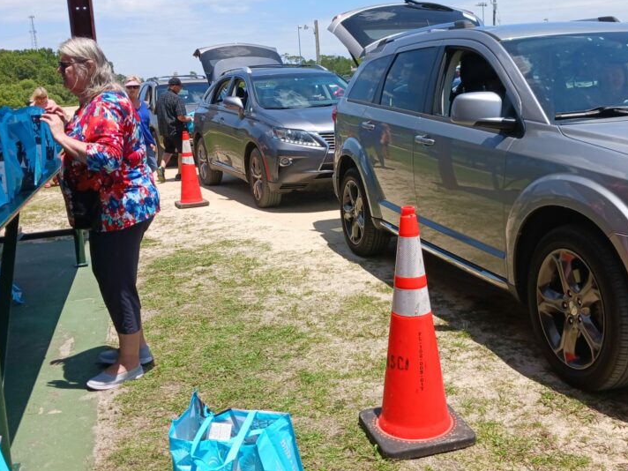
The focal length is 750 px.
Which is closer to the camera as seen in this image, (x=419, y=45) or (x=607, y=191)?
(x=607, y=191)

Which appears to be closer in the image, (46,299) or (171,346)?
(171,346)

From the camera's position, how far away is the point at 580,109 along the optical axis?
398 centimetres

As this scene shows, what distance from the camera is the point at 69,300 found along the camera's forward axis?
6133mm

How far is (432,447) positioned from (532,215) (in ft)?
4.56

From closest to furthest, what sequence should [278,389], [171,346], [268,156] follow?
[278,389] → [171,346] → [268,156]

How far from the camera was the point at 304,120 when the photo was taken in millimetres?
9170

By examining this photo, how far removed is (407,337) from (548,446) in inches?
30.2

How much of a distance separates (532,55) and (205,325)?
2755 millimetres

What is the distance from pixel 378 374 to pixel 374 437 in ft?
2.55

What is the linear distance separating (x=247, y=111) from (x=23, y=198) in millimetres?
6158

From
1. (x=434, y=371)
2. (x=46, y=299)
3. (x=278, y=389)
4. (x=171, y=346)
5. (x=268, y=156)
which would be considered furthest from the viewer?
(x=268, y=156)

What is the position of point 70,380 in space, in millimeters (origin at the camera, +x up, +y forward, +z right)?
(-844, 4446, -1417)

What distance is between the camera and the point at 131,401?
402 cm

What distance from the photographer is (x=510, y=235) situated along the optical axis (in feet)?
13.3

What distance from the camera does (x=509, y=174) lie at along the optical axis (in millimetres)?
4075

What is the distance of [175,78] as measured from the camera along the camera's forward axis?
552 inches

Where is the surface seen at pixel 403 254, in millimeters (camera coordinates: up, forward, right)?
(-85, 3327, 401)

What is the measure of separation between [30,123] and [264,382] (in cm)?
206

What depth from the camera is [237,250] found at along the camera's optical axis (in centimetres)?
736

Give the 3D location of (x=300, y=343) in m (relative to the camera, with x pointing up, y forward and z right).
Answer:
(-0.67, 4.66, -0.08)

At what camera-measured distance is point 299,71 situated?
34.8ft

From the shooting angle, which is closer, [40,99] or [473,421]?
[473,421]
